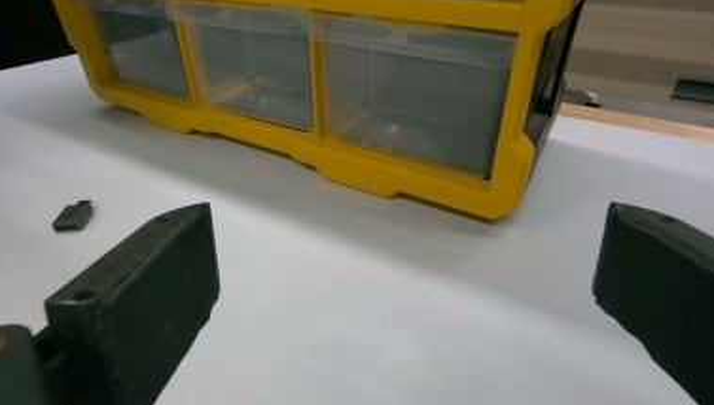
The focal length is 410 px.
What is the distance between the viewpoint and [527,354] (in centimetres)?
16.8

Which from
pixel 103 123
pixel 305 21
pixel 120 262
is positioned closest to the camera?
pixel 120 262

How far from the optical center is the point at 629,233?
0.270 feet

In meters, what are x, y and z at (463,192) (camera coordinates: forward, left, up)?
(0.230, -0.060, 0.006)

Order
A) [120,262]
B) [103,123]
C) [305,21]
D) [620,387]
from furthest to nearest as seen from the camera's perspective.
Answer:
[103,123] → [305,21] → [620,387] → [120,262]

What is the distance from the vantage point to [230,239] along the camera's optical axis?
23.2 centimetres

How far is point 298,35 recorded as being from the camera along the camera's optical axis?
25.2 cm

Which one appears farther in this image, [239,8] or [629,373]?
[239,8]

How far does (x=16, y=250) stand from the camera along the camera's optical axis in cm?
22.6

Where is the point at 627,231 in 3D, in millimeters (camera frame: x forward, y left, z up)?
(83, -56, -6)

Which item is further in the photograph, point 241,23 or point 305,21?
point 241,23

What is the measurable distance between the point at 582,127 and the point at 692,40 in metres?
1.09

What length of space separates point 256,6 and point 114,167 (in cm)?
15.6

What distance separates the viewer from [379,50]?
0.21 m

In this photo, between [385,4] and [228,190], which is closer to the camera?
[385,4]

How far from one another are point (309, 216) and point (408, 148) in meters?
0.07

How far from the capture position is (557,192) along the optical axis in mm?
268

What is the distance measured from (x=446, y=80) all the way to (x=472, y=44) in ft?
0.10

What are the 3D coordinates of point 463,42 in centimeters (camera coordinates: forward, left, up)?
(19.2, -5.1, 7.6)

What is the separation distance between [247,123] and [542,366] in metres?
0.24

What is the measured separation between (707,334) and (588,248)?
0.547ft

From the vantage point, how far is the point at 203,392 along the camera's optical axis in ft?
0.52

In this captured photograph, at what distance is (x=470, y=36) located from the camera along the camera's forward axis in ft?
0.62
